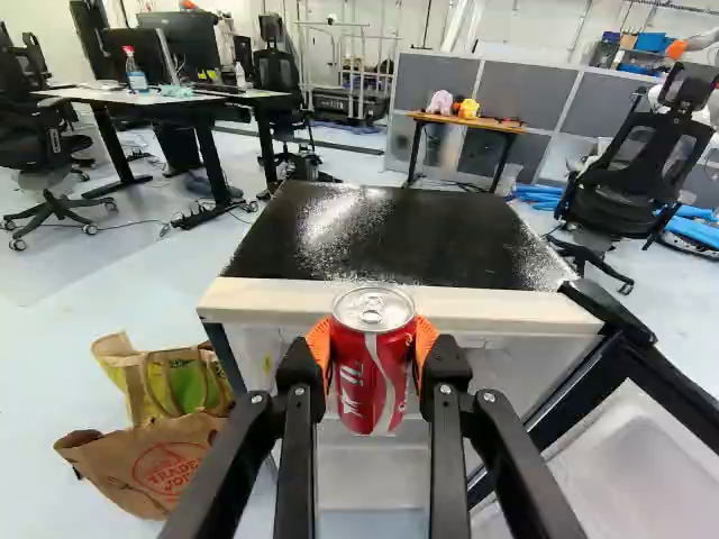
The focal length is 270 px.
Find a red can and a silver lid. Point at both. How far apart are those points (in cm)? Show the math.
Red can: at (363, 376), depth ≈ 15.6 cm
Silver lid: at (371, 309), depth ≈ 16.1 cm
Offset across the image ≈ 3.9 cm
Depth offset = 16.1 - 15.6 = 0.5 cm
Total distance = √(offset across the image² + depth offset²) = √(3.9² + 0.5²) = 3.9 cm
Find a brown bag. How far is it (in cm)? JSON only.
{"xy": [140, 466], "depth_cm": 61.8}
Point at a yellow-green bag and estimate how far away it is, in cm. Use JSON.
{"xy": [175, 382], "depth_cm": 84.8}
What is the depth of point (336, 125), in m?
5.153
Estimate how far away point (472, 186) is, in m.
3.036
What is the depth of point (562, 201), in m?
1.706
